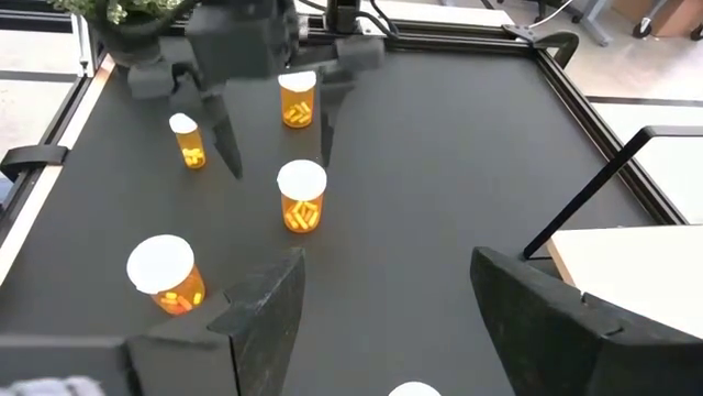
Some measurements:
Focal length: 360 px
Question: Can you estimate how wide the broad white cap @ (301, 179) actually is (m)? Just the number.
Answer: 0.045

